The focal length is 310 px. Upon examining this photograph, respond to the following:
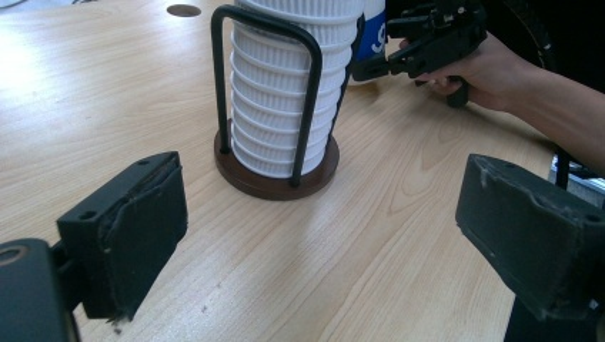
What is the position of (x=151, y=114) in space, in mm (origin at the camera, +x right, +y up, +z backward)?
(-140, 53, -286)

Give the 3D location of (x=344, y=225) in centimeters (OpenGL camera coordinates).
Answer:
(3.1, -4.1, -23.2)

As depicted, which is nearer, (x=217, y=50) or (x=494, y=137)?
(x=217, y=50)

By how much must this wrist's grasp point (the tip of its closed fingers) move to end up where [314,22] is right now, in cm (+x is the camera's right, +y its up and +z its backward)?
(-0.4, 7.8, -4.5)

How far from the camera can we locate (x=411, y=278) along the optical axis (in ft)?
0.689

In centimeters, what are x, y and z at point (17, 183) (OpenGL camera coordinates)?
(-19.9, -0.8, -21.4)

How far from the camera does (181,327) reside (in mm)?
168

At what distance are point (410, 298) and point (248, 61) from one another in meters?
0.179

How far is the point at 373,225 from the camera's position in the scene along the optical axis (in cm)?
23.6

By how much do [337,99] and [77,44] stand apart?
1.061ft

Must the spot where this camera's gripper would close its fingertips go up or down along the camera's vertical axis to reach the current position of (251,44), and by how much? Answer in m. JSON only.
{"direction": "up", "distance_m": 0.073}

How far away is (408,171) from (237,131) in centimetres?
16.0

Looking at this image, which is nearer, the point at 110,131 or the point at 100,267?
the point at 100,267

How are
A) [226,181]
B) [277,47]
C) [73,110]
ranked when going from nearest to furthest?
[277,47]
[226,181]
[73,110]

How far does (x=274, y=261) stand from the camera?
20.3cm

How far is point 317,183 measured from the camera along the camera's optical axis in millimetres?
244

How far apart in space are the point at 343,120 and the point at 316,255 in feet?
0.535

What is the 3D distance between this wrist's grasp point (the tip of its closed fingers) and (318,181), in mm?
134

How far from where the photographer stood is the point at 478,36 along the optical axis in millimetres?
290

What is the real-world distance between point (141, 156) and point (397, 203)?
212 millimetres

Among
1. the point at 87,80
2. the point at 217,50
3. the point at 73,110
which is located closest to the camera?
the point at 217,50

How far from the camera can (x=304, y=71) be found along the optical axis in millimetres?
174

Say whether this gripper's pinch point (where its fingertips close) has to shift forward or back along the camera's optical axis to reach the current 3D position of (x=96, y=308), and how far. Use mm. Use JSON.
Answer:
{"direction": "back", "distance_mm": 44}

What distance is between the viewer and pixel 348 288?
198 mm

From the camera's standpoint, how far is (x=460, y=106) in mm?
364

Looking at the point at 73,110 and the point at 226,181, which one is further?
the point at 73,110

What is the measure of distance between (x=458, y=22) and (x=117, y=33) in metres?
0.390
